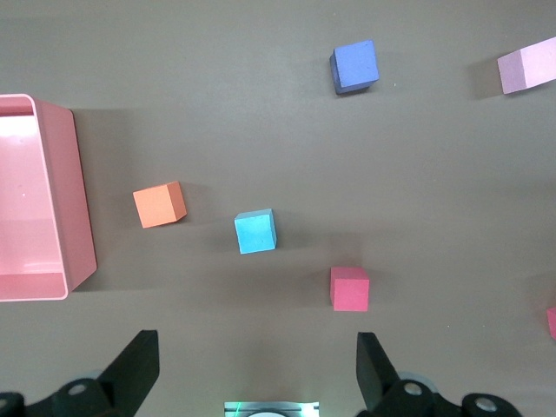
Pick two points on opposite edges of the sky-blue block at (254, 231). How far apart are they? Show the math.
Real span ≈ 6.3 cm
Edges: (237, 234), (275, 228)
Span in the image = sqrt((275 - 237)^2 + (234 - 228)^2) = 38 px
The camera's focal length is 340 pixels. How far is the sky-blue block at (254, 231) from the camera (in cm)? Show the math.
Distance = focal length * real span / span in the image = 340 * 6.3 / 38 = 56.4 cm
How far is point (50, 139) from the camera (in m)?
0.519
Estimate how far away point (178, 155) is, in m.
0.596
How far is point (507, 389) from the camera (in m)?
0.665
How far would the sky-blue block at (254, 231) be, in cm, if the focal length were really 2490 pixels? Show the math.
Distance = focal length * real span / span in the image = 2490 * 6.3 / 38 = 412.8 cm
